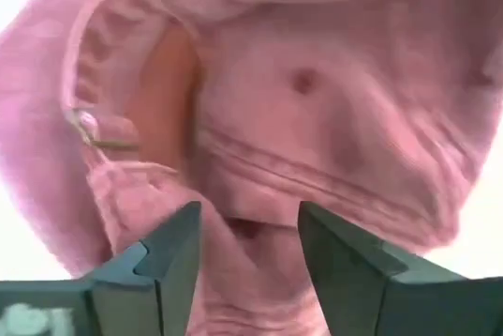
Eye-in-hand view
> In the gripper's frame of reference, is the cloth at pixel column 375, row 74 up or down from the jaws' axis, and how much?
Move the gripper 1.9 inches up.
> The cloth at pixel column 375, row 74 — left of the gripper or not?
Nope.
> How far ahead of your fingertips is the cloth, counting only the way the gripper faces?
Still 1.3 inches.
